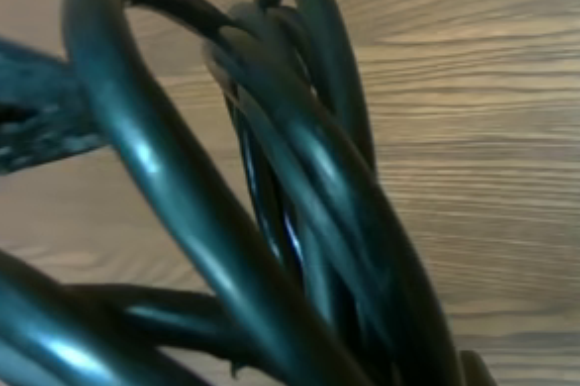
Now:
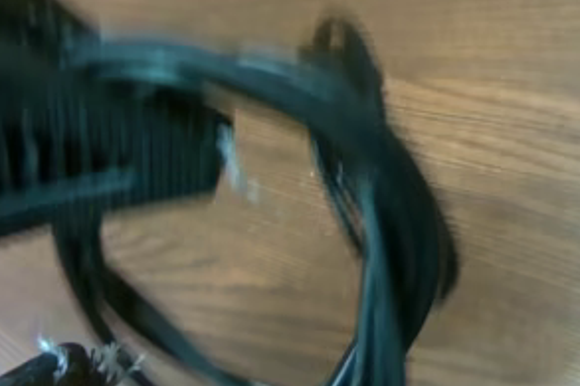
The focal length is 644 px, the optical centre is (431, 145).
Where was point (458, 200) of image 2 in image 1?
[449, 149]
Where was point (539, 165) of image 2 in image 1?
[519, 92]
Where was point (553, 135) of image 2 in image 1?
[526, 58]
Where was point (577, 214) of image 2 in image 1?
[568, 131]
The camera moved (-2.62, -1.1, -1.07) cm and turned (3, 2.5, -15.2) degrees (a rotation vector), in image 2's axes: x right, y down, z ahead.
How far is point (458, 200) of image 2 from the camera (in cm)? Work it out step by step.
Same point in image 1: (449, 149)
Lens distortion: small
With the camera's turn undone = (449, 149) rotated by (-3, -2.5, 15.2) degrees = (415, 183)
Parallax in x = 415 − 458 = -43 px
Pixels from centre = 415 − 431 = -16 px
Depth = (focal length × move right − pixels from centre × move ahead) / parallax = (644 × (-2.62) − (-16) × (-1.07)) / (-43) = (-1687.28 − 17.12) / (-43) = -1704.4 / (-43) = 39.6 cm
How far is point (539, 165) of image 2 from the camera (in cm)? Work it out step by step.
Same point in image 1: (519, 92)
Lens distortion: small
With the camera's turn undone = (519, 92) rotated by (-3, -2.5, 15.2) degrees = (497, 147)
Parallax in x = 497 − 539 = -42 px
Pixels from centre = 497 − 431 = 66 px
Depth = (focal length × move right − pixels from centre × move ahead) / parallax = (644 × (-2.62) − 66 × (-1.07)) / (-42) = (-1687.28 − (-70.62)) / (-42) = -1616.66 / (-42) = 38.5 cm
